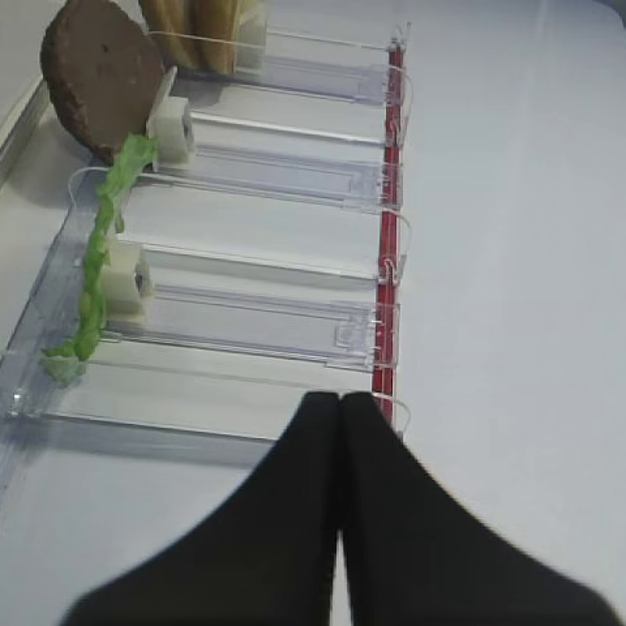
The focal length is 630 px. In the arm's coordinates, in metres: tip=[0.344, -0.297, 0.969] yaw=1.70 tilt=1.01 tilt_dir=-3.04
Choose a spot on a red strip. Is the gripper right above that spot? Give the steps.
Red strip: pixel (387, 257)
Going straight down, the gripper lands at: (317, 601)
Gap right in the picture: about 0.037 m
Gap up in the picture: about 0.186 m
Picture right, in the arm's axes = (cos(yaw), sin(yaw)) = (cos(1.70), sin(1.70)) = (-0.129, 0.992)
Picture up, in the arm's axes = (-sin(yaw), cos(yaw)) = (-0.992, -0.129)
Move = gap right * picture right + gap up * picture up = 0.037 * (-0.129, 0.992) + 0.186 * (-0.992, -0.129) = (-0.189, 0.013) m
Goal = tip + move = (0.344, -0.297) + (-0.189, 0.013) = (0.155, -0.284) m
Length of the move = sqrt((-0.189)^2 + 0.013^2) = 0.189 m
Lined up (within 0.02 m)? 0.189 >= 0.02, so no
